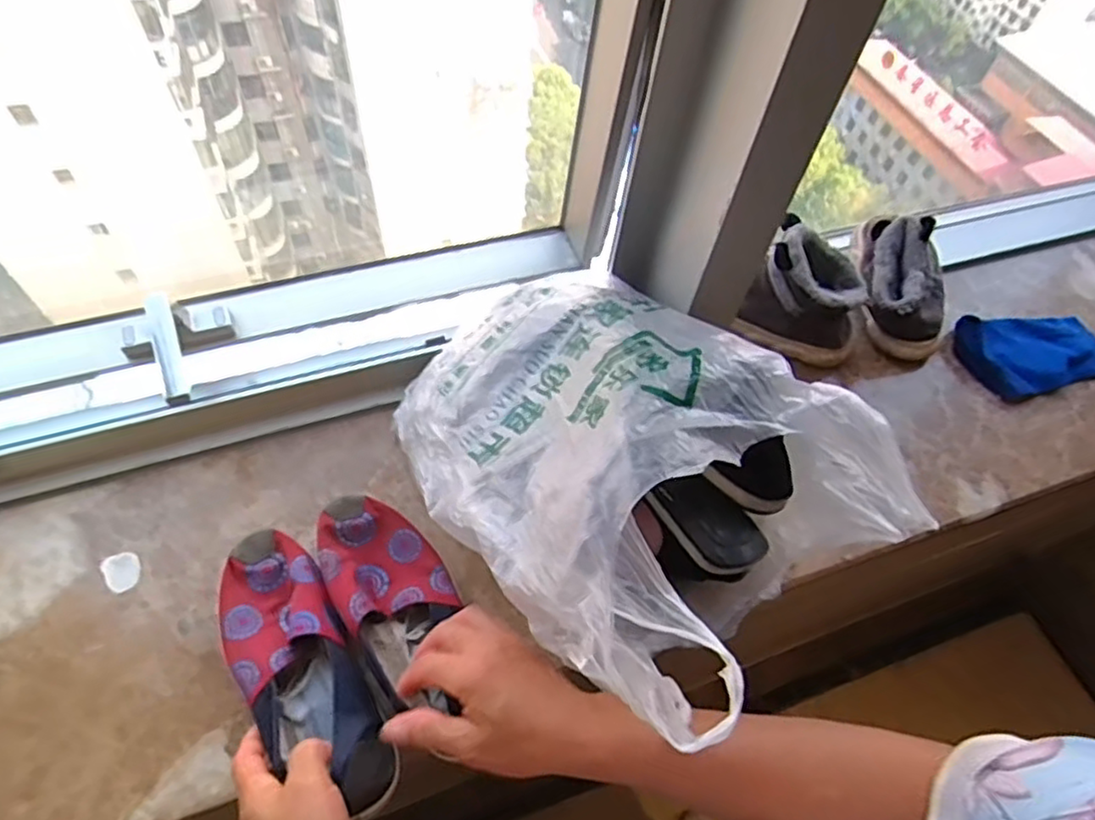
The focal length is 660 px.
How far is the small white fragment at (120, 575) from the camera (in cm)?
57.8
